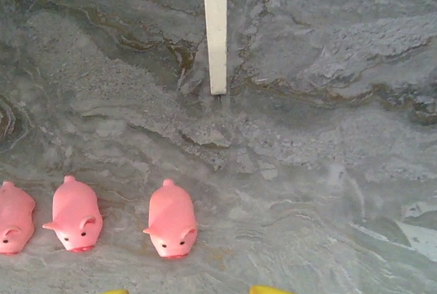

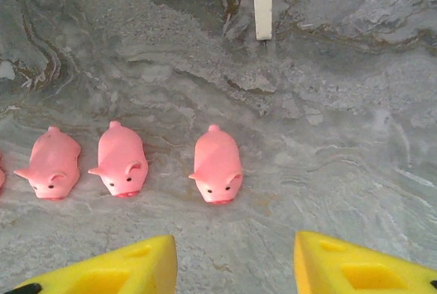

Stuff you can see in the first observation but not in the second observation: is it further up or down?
Up
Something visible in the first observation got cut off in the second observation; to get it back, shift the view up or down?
Up
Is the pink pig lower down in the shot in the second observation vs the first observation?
No
